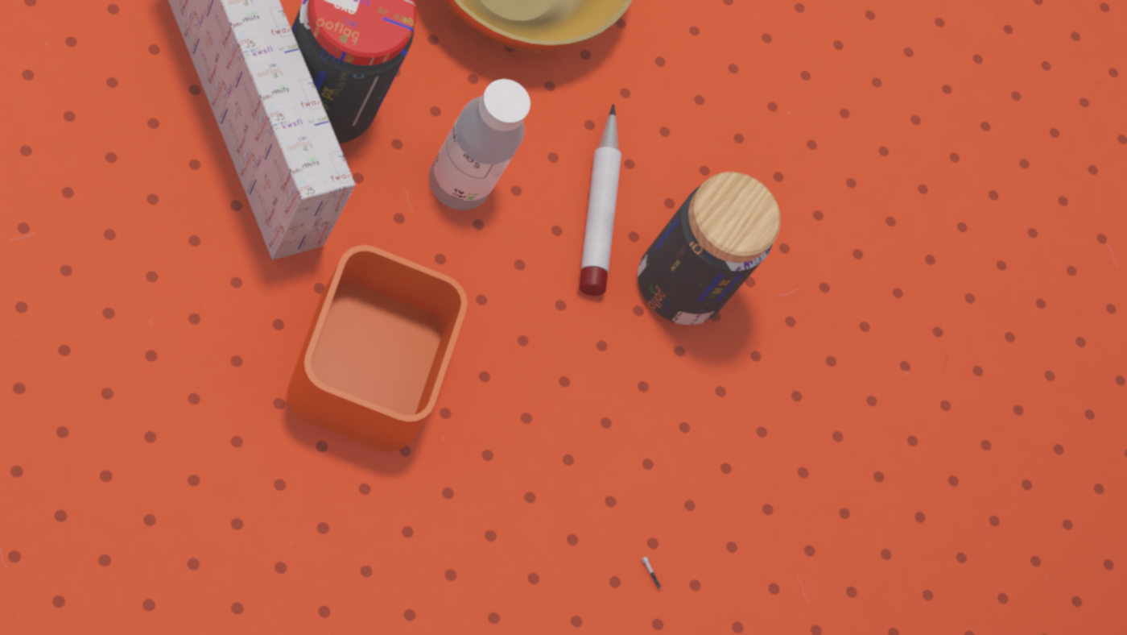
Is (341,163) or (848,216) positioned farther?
(848,216)

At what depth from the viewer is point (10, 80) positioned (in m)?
1.823

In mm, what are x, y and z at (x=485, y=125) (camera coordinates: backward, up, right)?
(-1791, 121, -49)

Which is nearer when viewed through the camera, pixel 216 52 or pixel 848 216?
pixel 216 52

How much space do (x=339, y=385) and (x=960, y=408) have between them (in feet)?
1.419

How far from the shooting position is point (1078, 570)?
1.909 metres

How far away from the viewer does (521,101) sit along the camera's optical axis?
1.786 meters

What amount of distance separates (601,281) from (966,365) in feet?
0.880

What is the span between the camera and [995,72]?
2.046 m

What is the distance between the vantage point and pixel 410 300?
6.014 ft

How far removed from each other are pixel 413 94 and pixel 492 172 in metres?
0.107

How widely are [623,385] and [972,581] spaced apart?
267 millimetres

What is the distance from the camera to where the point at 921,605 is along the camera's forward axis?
186.5cm

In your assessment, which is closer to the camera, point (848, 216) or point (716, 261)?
point (716, 261)

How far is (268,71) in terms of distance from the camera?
1.770 m

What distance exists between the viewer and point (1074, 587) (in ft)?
6.243

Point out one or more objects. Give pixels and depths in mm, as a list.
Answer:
- bolt [651,571]: 1815 mm
- jar [353,56]: 1758 mm

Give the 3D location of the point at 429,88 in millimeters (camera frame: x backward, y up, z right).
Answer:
(-1908, 154, -90)
